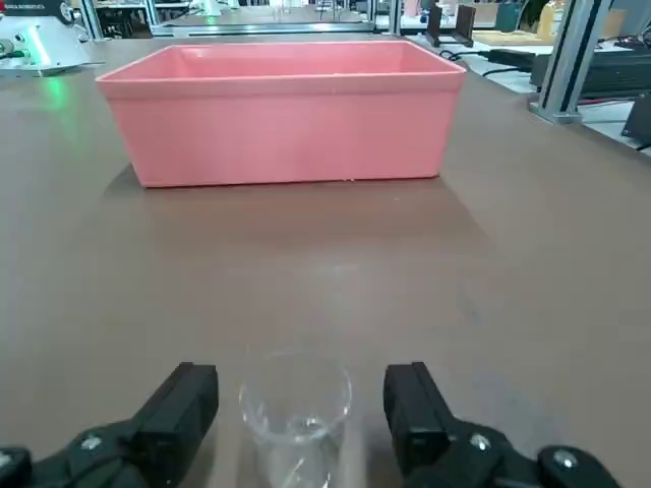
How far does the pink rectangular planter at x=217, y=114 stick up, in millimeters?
roughly 102mm
